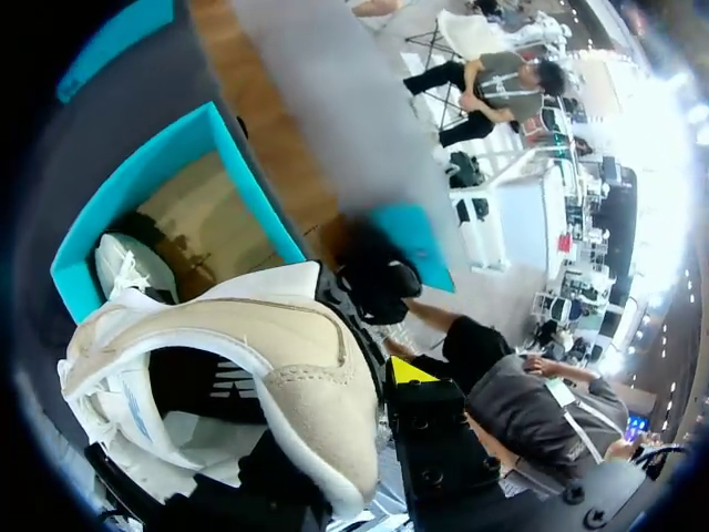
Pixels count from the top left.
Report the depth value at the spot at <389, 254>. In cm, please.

Around 110.6 centimetres.

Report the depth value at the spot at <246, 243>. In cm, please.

Around 33.0 centimetres.

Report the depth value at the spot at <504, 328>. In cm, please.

Around 298.3 centimetres.

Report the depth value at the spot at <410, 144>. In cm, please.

Around 57.6 centimetres.

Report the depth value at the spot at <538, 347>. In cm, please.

Around 381.8 centimetres.

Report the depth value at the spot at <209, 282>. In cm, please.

Around 30.6 centimetres.

